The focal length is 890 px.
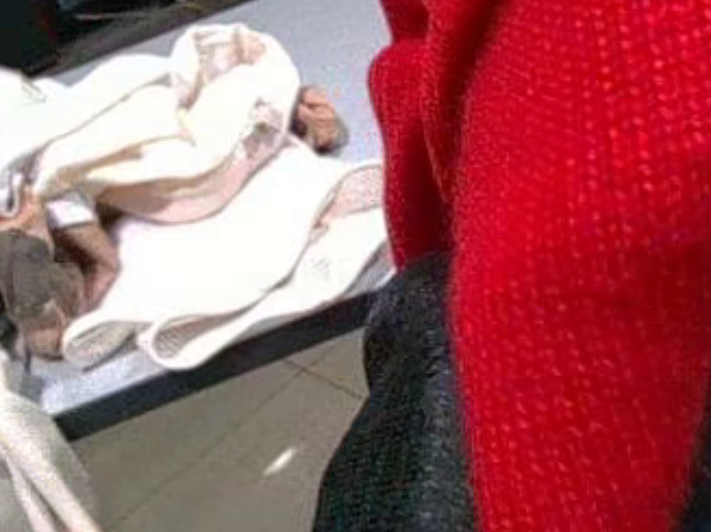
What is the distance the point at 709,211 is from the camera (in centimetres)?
4.9

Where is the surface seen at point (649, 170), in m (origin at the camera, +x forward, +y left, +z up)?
(0.049, -0.017, 0.005)

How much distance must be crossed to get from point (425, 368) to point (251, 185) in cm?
41.0

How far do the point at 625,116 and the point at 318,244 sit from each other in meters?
0.360

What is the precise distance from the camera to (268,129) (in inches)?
19.10

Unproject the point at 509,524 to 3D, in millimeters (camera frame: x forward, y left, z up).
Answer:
(54, -10, -16)

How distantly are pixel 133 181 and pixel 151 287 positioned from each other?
2.40 inches

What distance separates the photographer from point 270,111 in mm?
488

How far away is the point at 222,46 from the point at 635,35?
57.6cm

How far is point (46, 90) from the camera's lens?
579 millimetres

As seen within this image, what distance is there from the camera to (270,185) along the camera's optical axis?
0.457 metres

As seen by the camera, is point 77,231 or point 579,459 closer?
point 579,459

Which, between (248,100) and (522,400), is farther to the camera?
(248,100)

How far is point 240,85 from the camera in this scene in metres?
0.520

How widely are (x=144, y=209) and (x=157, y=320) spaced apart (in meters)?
0.094

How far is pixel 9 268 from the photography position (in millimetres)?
418

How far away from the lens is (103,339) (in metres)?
0.402

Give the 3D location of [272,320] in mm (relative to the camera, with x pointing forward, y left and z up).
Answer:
(382, 35, -24)

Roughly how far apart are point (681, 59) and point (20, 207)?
17.00 inches

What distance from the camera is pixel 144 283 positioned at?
43.2 centimetres
